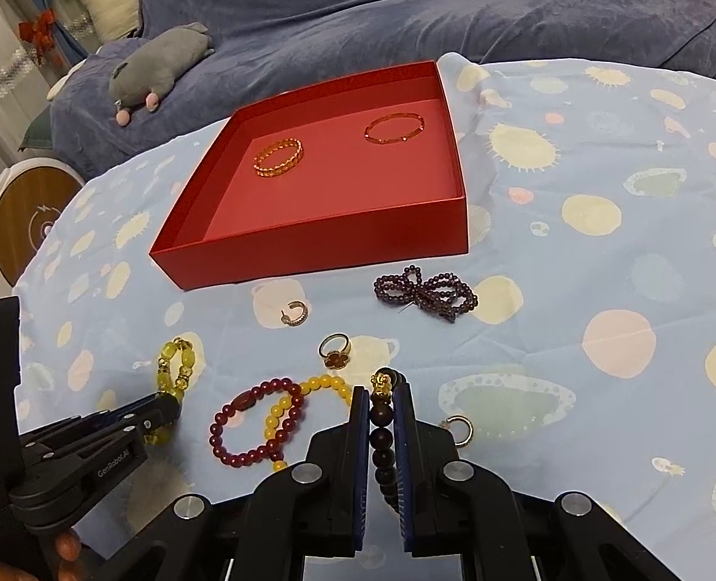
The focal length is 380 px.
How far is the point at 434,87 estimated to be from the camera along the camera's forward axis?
370mm

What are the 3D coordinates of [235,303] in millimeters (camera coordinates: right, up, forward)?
(-94, -9, 282)

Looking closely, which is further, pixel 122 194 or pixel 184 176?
pixel 122 194

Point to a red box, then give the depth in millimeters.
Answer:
[331,255], 258 millimeters

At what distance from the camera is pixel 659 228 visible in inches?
8.29

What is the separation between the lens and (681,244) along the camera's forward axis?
19.8 centimetres

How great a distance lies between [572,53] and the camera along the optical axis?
0.668 metres

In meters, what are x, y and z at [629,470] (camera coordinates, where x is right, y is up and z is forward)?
(0.135, -0.090, 0.138)

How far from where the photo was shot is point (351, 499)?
0.235 feet

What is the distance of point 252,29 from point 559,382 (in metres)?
1.457

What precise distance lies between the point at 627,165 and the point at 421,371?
0.253m

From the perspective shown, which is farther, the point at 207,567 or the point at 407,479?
the point at 407,479

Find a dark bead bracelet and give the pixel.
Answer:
(381, 415)

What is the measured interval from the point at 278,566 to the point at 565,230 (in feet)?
0.850

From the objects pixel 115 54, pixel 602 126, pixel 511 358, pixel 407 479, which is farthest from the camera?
pixel 115 54

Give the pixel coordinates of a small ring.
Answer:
[459,430]

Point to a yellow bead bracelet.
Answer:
(177, 358)

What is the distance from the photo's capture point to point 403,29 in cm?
75.1

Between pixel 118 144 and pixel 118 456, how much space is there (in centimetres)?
122.9

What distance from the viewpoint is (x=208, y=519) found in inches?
2.44

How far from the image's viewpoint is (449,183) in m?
0.291
